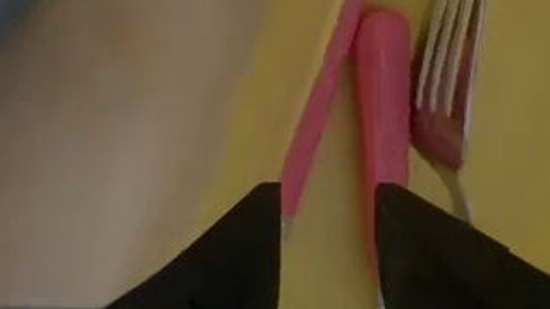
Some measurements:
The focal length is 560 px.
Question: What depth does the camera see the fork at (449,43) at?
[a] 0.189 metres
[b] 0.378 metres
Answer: [a] 0.189 metres

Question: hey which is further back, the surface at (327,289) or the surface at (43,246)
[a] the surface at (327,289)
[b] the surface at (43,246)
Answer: [a] the surface at (327,289)

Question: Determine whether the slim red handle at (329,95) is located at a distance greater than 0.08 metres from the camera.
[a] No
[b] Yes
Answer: [b] Yes

